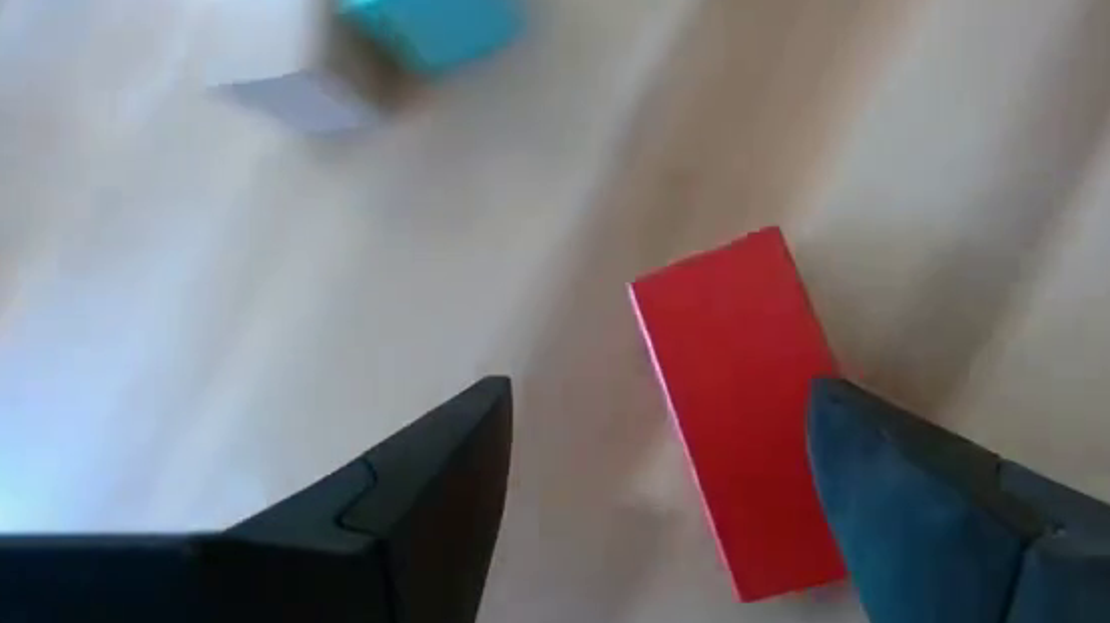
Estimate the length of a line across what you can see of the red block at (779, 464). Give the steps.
Real size ≈ 6.0 cm
Edges: (705, 253), (821, 584)
Size in pixels = sqrt((821 - 705)^2 + (584 - 253)^2) = 351 px
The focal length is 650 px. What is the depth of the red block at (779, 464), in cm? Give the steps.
Depth = focal length * real size / size in pixels = 650 * 6.0 / 351 = 11.1 cm
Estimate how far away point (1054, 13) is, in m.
0.126
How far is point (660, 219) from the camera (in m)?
0.142
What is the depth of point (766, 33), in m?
0.142
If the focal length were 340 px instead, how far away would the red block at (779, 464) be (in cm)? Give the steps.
Depth = focal length * real size / size in pixels = 340 * 6.0 / 351 = 5.8 cm
